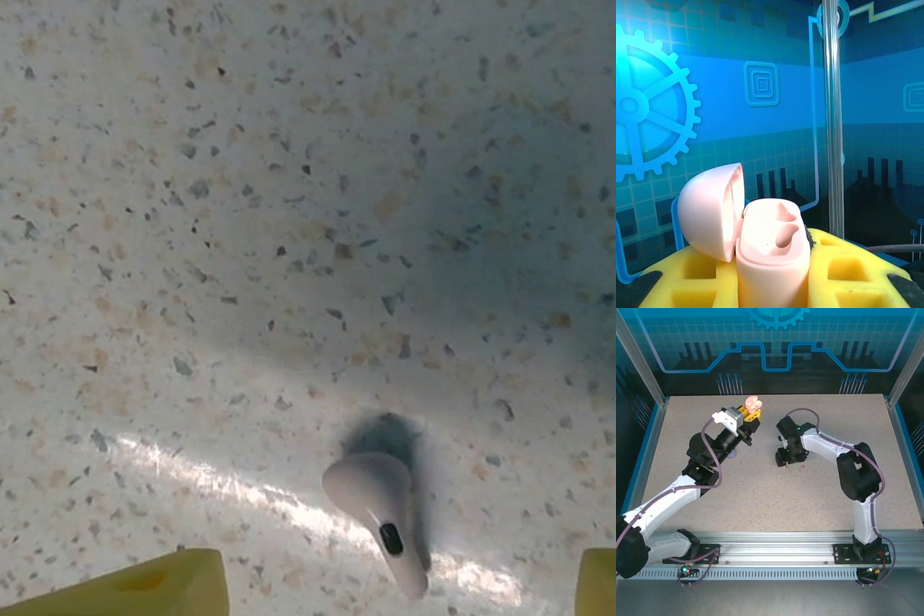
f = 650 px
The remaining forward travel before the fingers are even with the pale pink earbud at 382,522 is 0.021m.
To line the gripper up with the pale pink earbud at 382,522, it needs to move 0.003m left.
